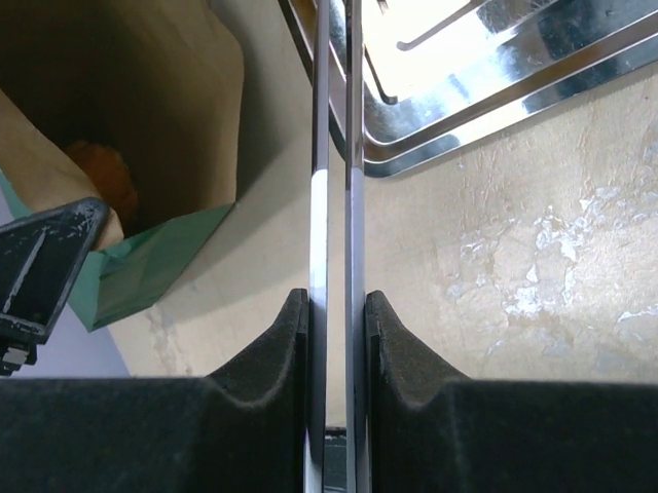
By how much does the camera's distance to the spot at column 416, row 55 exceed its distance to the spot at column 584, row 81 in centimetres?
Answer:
5.9 centimetres.
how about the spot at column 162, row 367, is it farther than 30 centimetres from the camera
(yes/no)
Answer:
Yes.
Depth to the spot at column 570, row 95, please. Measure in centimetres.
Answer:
20.0 centimetres.
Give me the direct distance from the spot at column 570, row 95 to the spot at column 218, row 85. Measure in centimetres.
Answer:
24.4 centimetres.
